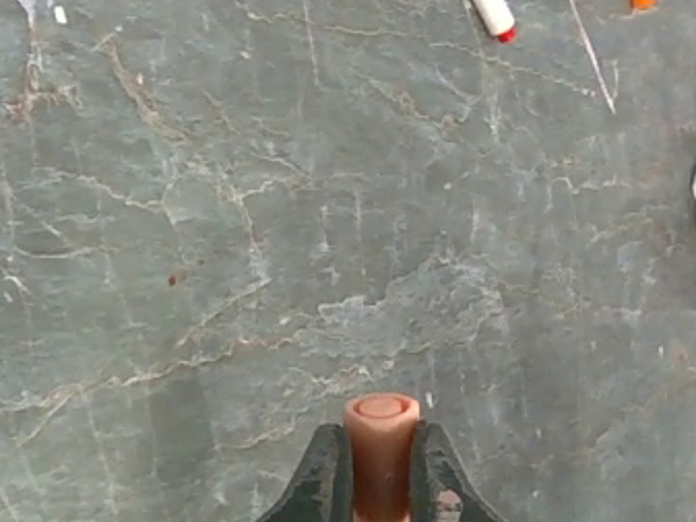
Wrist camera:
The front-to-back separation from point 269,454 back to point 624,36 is 177 mm.
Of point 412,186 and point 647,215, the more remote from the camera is point 647,215.
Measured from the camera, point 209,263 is 236 mm away.
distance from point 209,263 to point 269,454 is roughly 56 mm
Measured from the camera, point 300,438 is 256 mm away.
